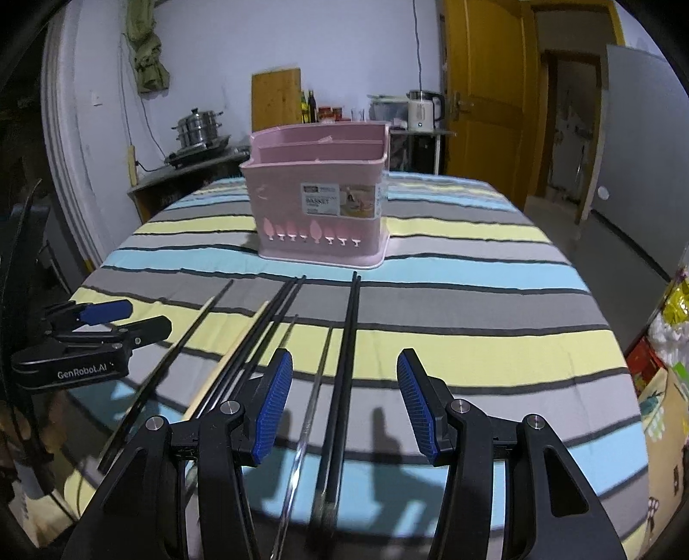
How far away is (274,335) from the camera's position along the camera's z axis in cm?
20.6

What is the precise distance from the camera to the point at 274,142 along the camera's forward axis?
0.936ft

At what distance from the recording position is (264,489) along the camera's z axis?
0.111 meters

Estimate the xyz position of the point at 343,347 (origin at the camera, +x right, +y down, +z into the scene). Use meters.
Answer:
(-0.001, 0.049, 0.189)

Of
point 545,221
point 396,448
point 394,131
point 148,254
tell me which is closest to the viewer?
point 396,448

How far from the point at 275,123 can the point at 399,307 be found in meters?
1.612

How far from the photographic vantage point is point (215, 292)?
0.824ft

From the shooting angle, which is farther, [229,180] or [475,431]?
[229,180]

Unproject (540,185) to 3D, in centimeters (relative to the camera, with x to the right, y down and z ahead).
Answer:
(240.4, -118.5, 244.7)

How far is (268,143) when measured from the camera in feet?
0.910

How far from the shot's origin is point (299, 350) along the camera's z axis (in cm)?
19.3

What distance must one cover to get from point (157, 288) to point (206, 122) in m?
1.325

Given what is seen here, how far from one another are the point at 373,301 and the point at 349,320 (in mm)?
32

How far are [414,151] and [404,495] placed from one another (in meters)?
1.852

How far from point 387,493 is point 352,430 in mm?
46

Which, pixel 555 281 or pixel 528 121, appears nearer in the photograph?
pixel 555 281

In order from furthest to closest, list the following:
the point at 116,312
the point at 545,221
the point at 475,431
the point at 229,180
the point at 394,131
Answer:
the point at 545,221 → the point at 394,131 → the point at 229,180 → the point at 116,312 → the point at 475,431

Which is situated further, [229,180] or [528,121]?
[528,121]

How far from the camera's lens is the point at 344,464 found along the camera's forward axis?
0.406ft

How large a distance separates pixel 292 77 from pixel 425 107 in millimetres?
814

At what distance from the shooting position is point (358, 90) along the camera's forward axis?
4.574 feet

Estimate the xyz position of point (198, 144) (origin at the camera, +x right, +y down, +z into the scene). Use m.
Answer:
(-0.759, -0.719, 1.109)

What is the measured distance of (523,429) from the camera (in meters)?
0.059
